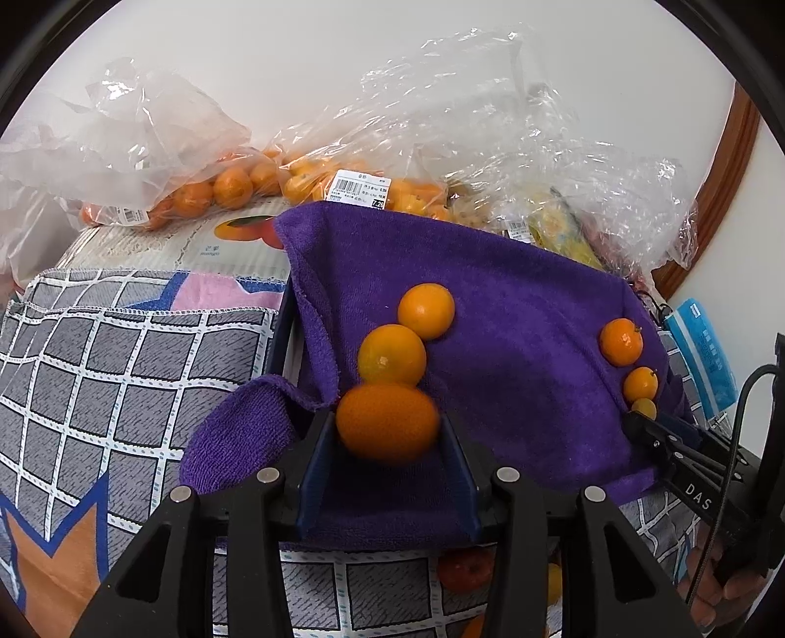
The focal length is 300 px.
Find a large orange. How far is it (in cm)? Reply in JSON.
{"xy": [388, 424], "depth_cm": 9.7}
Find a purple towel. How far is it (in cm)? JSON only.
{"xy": [519, 362], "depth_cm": 18.9}
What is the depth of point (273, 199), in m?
0.267
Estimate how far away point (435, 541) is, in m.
0.089
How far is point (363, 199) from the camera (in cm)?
24.2
